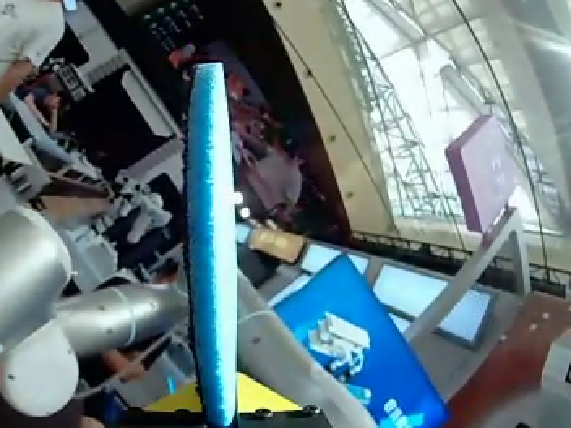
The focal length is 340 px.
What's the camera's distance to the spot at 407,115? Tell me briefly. It's 4.8 metres away.
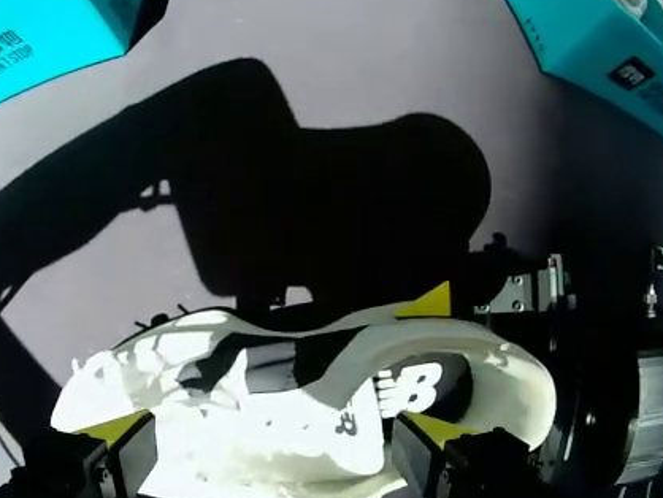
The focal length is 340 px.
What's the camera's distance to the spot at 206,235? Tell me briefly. It's 0.2 metres away.
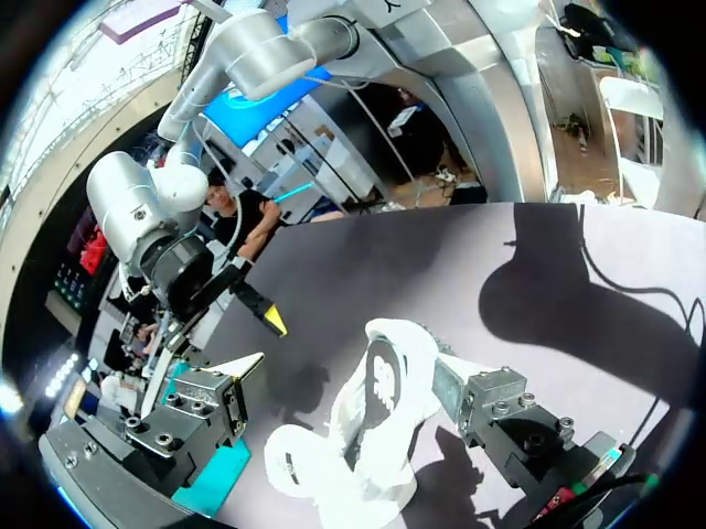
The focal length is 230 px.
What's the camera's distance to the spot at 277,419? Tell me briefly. It's 0.4 metres away.
